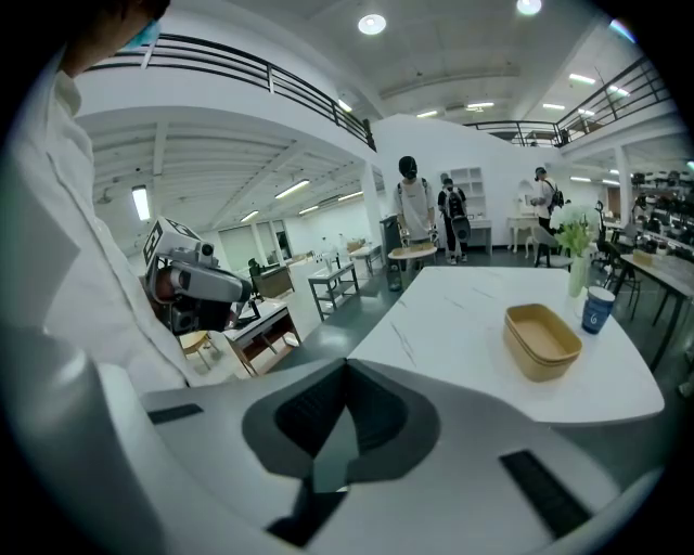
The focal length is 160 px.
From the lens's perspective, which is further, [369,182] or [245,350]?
[369,182]

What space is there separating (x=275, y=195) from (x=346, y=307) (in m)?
3.416

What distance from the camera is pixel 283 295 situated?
403.2 centimetres

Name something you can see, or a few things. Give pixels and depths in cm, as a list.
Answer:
- round table (419, 253): 145.5 cm

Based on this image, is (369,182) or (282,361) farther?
(369,182)

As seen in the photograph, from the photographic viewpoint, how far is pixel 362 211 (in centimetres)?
512.7

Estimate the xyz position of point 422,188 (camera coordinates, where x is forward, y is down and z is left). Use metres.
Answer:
(1.558, -0.982, -0.791)

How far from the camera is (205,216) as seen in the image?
3.745 m

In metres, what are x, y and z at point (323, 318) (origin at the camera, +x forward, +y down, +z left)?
(2.437, 0.610, 0.394)

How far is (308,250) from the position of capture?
5.829m

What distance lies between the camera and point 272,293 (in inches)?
145.57

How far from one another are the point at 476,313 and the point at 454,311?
6.2 cm

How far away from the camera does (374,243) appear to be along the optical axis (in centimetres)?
358.4

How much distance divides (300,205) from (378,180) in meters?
2.748

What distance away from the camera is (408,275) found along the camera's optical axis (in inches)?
81.11

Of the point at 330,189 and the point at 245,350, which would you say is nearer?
the point at 245,350

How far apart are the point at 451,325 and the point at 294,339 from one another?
1849 millimetres

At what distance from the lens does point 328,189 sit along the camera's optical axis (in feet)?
15.928
